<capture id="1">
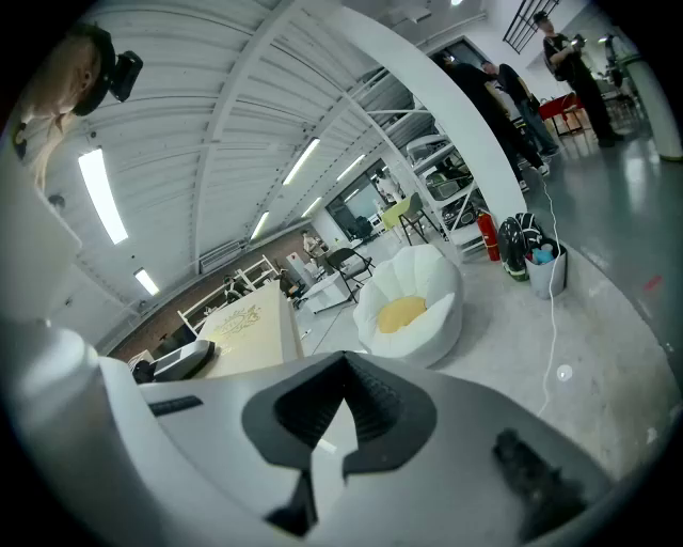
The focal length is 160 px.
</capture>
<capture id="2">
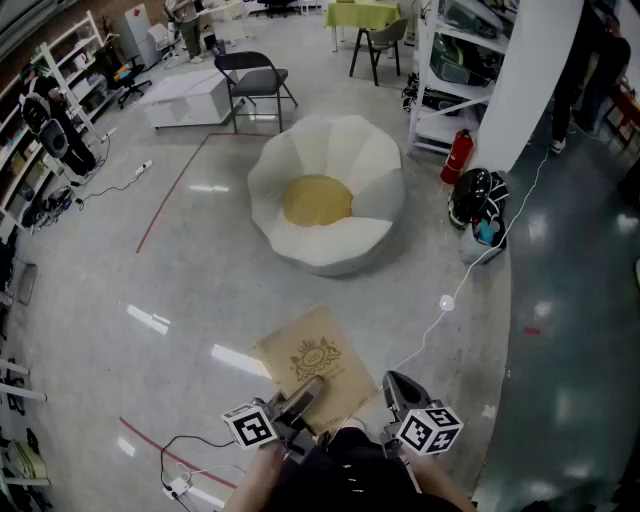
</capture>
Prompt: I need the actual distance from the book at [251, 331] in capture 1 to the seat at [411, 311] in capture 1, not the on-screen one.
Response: That's roughly 1.08 meters.

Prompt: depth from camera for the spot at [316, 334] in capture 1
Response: Estimated at 2.36 meters.

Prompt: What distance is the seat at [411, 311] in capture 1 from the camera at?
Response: Roughly 1.06 meters.

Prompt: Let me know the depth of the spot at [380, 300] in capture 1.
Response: It's about 1.36 meters away.

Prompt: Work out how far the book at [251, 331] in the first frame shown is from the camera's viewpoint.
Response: That's 0.16 meters.

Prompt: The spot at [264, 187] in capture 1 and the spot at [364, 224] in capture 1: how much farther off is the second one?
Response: My estimate is 2.30 meters.

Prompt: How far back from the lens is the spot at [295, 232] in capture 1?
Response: 6.16 meters.

